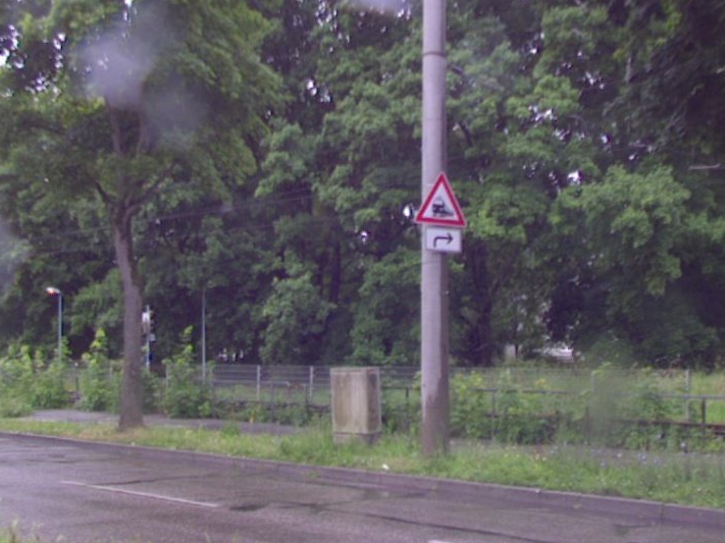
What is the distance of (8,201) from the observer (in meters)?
51.6

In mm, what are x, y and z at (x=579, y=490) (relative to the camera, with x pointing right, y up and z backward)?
(2492, -2450, -11621)

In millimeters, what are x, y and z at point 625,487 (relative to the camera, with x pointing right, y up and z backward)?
(2998, -2401, -11561)

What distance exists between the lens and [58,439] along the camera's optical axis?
18991 mm

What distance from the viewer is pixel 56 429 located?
794 inches

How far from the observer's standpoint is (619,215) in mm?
30015

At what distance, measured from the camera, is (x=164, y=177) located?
19.0 m

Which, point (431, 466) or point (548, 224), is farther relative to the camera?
point (548, 224)

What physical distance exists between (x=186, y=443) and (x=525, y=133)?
19740 millimetres

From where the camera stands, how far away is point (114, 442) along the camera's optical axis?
17.9m

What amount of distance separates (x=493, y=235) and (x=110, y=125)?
15901 millimetres

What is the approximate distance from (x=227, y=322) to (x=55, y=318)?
1716 cm

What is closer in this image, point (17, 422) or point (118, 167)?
point (118, 167)

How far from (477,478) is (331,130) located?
2447 centimetres

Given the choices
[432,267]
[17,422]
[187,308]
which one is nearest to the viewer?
[17,422]

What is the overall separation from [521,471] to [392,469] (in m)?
1.96

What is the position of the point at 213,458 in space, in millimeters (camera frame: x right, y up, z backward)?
(-2333, -2854, -15712)

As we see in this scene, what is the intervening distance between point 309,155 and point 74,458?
2207 cm

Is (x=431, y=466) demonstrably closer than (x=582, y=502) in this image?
No

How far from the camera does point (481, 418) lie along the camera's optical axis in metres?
18.5

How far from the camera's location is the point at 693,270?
36.8 meters

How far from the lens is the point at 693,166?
32814 millimetres

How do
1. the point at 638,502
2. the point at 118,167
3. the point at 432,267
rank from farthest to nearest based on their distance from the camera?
the point at 432,267
the point at 118,167
the point at 638,502
